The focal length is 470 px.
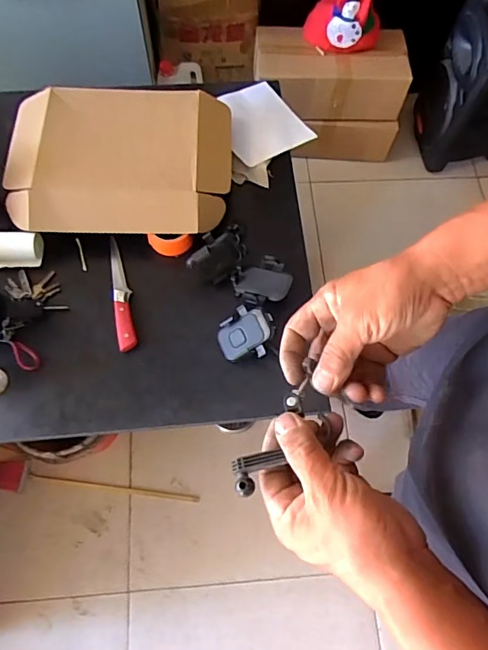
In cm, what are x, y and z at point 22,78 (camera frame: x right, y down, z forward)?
(-62.8, -69.9, 132.8)

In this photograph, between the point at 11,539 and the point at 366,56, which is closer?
the point at 11,539

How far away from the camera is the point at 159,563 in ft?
3.800

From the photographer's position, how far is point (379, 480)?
126.0 centimetres

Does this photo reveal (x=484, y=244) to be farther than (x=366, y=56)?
No

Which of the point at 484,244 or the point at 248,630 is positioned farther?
the point at 248,630

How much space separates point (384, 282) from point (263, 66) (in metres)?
1.202

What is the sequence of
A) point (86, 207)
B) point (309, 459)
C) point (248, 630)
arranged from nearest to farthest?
1. point (309, 459)
2. point (86, 207)
3. point (248, 630)

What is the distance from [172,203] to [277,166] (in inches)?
10.27

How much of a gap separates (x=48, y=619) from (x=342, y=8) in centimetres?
173.4

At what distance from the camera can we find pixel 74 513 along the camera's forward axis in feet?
3.912

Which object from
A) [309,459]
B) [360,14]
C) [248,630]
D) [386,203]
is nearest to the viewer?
[309,459]

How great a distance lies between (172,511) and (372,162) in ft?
4.158

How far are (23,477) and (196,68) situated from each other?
128.5 cm

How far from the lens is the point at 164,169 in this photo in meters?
0.898

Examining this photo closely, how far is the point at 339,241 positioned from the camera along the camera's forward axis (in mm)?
1562

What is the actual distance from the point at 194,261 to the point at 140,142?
0.904 feet

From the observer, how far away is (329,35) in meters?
1.334

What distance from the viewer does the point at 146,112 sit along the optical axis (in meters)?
0.941

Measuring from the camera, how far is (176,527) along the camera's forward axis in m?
1.190

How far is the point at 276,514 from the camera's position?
1.182 feet

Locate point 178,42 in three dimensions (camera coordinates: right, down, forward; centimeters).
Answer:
(-19.6, -83.9, 139.4)

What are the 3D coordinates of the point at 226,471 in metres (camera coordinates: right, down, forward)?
(-0.047, 0.386, 1.230)
